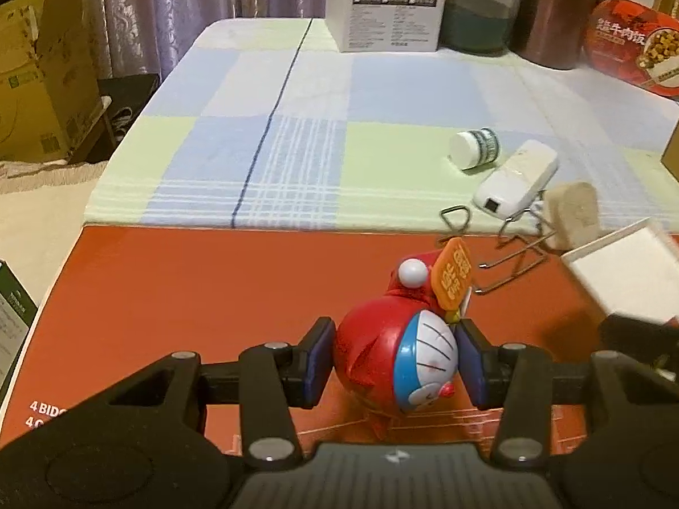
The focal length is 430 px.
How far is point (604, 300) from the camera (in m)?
0.19
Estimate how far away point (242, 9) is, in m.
1.25
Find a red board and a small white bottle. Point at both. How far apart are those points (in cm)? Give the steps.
Red board: at (180, 296), depth ~ 23.8 cm
Small white bottle: at (472, 149), depth ~ 34.1 cm
Offset across the image ~ 22.2 cm
Depth offset = 34.1 - 23.8 = 10.3 cm
Total distance = sqrt(offset across the image**2 + depth offset**2) = sqrt(22.2**2 + 10.3**2) = 24.5 cm
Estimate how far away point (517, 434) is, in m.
0.07
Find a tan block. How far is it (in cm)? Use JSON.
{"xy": [570, 216], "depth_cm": 28.5}
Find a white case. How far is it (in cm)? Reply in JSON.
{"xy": [517, 178], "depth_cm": 33.4}
